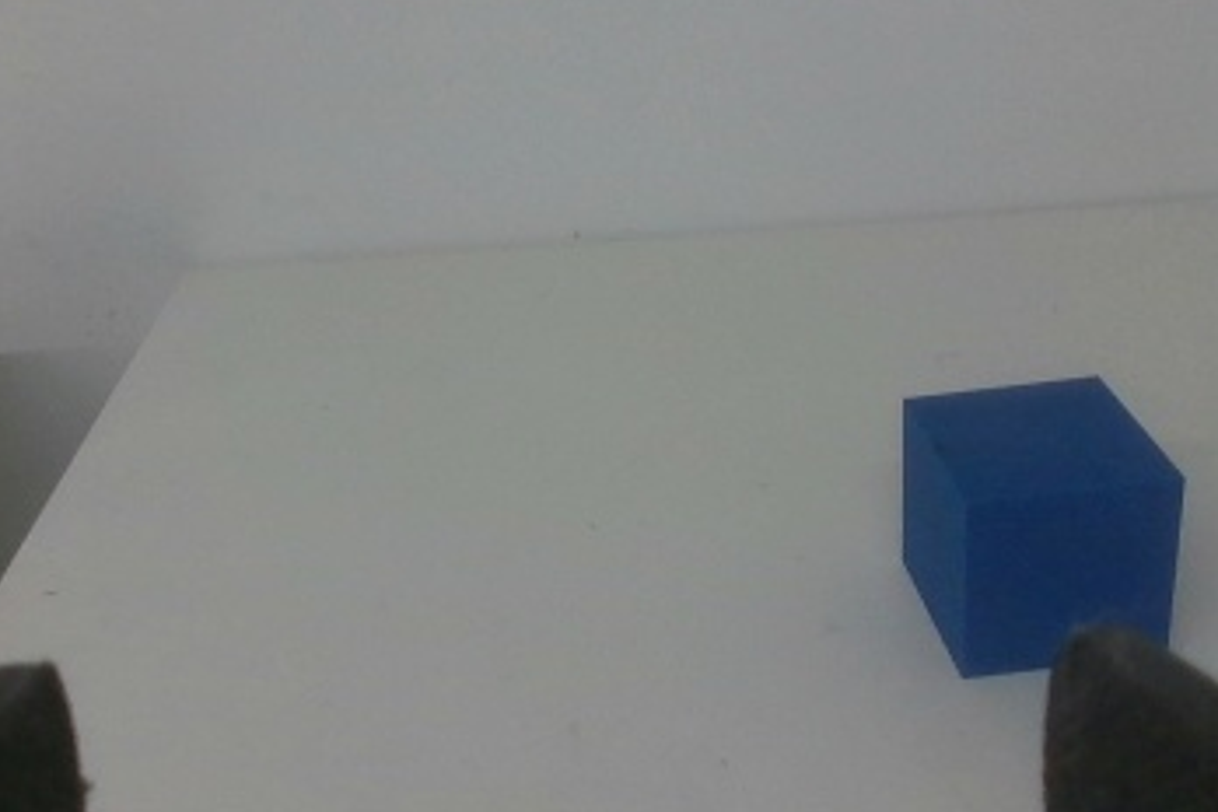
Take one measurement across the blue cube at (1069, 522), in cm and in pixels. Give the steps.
Real size ≈ 6.7 cm
Endpoints: (905, 542), (1177, 509)
Size in the image = √((1177 - 905)² + (542 - 509)²) = 274 px
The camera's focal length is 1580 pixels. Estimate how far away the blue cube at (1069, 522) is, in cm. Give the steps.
Distance from the camera = focal length · real size / size in the image = 1580 · 6.7 / 274 = 38.6 cm
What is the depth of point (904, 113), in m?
0.617
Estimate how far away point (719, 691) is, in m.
0.393
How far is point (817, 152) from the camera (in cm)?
62.6
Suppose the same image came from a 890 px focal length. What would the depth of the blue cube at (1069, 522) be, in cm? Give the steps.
Distance from the camera = focal length · real size / size in the image = 890 · 6.7 / 274 = 21.8 cm
